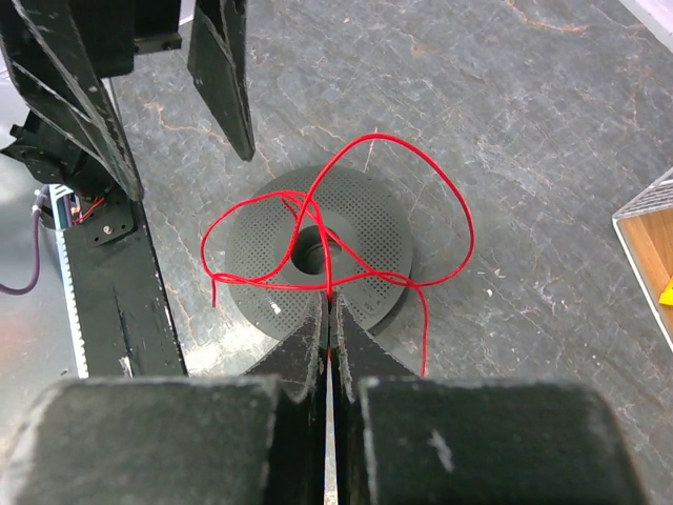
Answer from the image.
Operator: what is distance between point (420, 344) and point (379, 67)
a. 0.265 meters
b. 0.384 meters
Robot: b. 0.384 meters
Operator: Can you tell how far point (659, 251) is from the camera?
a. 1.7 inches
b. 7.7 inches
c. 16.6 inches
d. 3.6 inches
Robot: c. 16.6 inches
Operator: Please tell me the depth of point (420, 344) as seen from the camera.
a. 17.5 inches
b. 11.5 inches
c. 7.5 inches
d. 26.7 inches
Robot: a. 17.5 inches
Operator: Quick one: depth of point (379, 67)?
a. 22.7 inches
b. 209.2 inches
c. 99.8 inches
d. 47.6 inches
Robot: a. 22.7 inches
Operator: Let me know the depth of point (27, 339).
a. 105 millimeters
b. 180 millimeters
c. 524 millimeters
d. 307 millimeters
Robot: c. 524 millimeters
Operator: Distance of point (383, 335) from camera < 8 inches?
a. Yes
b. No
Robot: b. No
